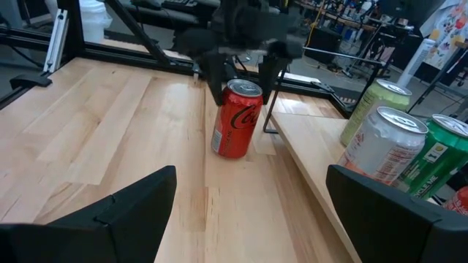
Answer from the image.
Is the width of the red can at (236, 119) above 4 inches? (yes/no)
no
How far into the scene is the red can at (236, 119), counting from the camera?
The red can at (236, 119) sits about 14.0 inches away.
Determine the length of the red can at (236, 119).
5.2 inches or so.
